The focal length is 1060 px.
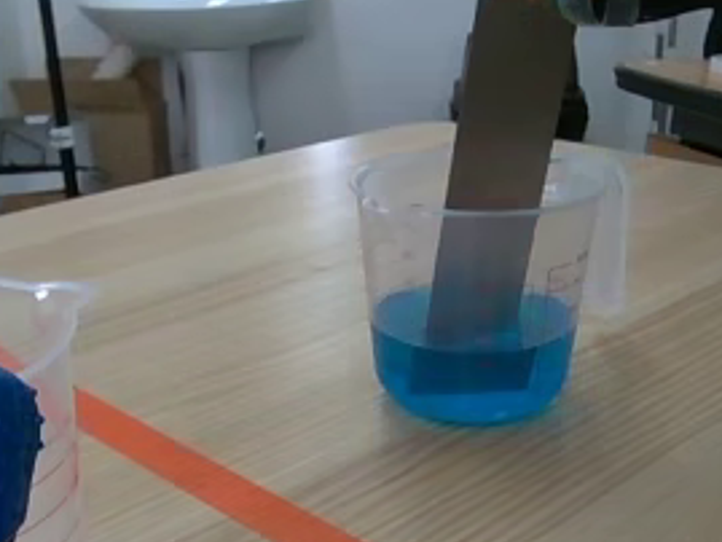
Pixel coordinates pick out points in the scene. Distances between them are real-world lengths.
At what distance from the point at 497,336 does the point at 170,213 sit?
369mm

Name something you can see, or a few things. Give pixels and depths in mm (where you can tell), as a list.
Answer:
- plate (481, 170): 403 mm
- beaker (476, 291)

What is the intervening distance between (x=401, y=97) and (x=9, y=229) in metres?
2.074

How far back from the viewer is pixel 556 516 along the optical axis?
0.339 metres

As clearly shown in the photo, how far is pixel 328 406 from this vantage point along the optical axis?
421 mm

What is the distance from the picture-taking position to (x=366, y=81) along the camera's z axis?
2.709 metres

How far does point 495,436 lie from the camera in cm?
39.3

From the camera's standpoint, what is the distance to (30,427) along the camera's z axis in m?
0.111

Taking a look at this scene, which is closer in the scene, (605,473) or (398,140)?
(605,473)

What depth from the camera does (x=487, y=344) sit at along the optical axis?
1.263ft

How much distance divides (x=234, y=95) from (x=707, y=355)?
2374 millimetres

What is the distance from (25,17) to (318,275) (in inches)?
80.56

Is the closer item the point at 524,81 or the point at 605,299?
the point at 524,81

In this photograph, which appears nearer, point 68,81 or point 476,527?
point 476,527

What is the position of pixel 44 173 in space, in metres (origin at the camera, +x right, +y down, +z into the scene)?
(-0.694, -0.211, 2.364)

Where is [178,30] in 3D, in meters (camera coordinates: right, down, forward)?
(-0.425, -0.552, 2.564)

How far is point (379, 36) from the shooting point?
265.2 centimetres

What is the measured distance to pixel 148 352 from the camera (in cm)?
47.6
